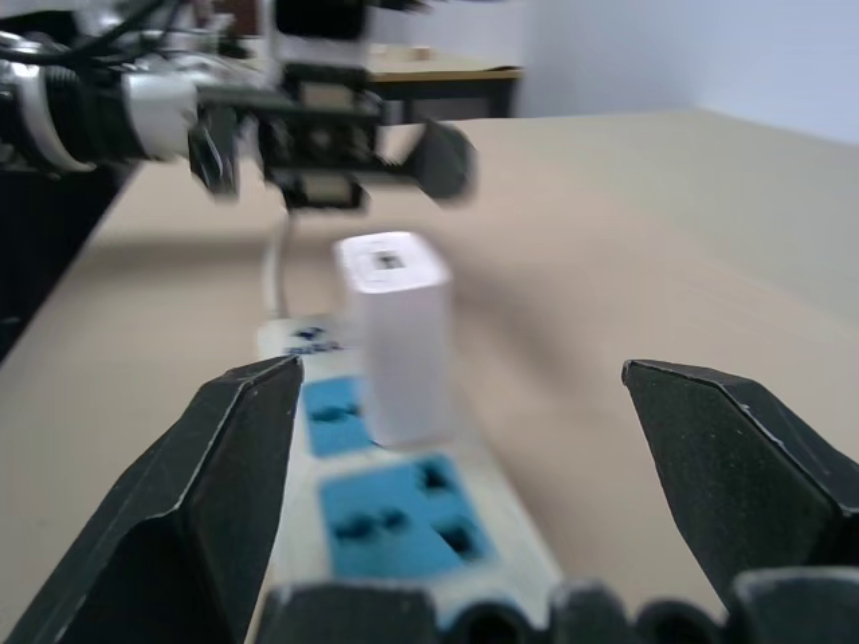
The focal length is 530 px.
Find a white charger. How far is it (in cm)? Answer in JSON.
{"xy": [395, 275], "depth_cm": 14.2}
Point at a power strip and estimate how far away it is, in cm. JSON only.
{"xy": [431, 517], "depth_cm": 13.9}
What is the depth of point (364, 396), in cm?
15.0
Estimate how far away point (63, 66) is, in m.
0.28
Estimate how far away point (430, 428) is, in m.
0.16
